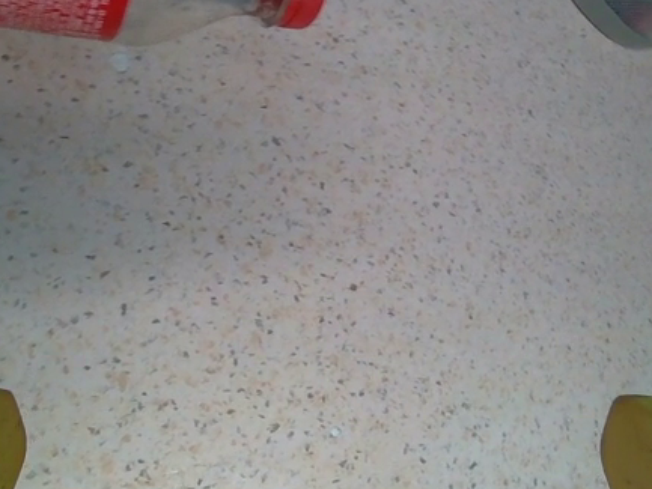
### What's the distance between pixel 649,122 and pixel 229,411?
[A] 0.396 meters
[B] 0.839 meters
A

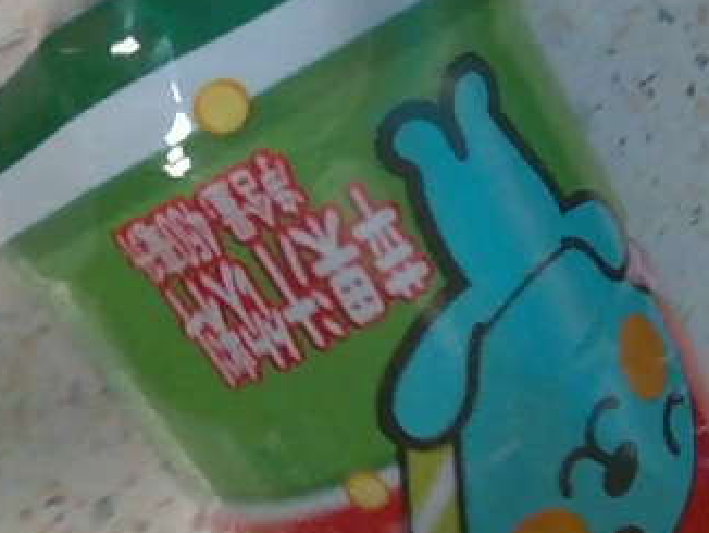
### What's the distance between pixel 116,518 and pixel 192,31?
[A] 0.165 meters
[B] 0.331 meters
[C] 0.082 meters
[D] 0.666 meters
C

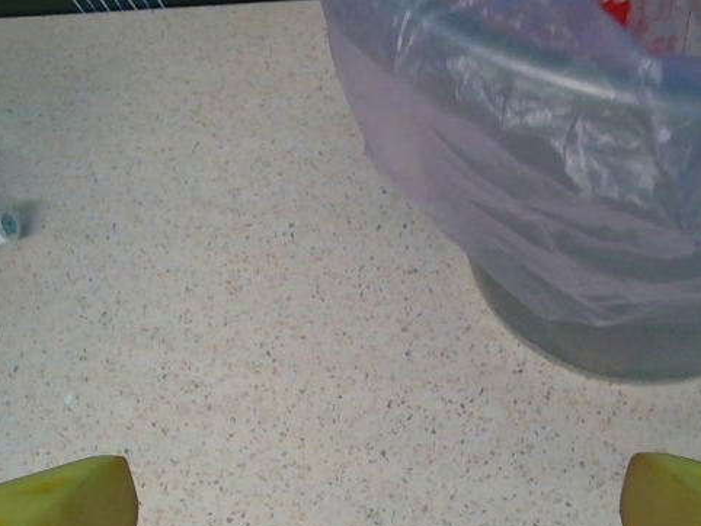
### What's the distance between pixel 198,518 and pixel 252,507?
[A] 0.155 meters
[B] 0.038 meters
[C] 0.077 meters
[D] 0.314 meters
B

